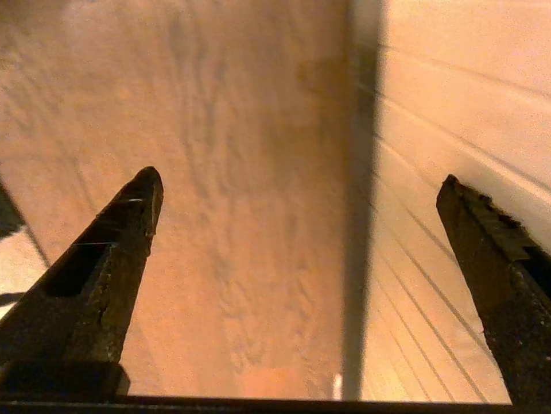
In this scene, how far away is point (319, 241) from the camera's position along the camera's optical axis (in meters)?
0.562

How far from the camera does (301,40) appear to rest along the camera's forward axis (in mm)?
413

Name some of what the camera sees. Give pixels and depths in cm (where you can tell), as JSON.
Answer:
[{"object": "ribbed cream panel", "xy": [503, 114]}, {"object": "wood floor", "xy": [221, 172], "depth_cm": 47.5}]

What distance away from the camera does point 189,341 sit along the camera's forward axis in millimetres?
613

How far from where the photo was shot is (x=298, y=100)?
44.7 centimetres

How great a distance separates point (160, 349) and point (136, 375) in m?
0.072

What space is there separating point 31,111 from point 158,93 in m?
0.136

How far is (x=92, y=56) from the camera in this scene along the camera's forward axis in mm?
381

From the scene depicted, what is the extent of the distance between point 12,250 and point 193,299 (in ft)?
0.818

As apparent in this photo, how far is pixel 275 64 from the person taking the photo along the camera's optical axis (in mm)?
421

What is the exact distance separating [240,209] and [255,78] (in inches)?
6.81

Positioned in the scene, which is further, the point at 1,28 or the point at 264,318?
the point at 264,318

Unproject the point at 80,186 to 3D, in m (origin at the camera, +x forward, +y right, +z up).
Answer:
(0.445, -0.236, 0.025)

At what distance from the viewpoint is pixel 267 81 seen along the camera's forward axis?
42.9 cm

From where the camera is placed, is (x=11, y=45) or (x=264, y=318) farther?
(x=264, y=318)

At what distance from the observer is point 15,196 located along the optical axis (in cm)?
43.3

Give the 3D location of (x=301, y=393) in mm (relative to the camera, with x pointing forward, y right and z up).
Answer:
(745, 51, -375)
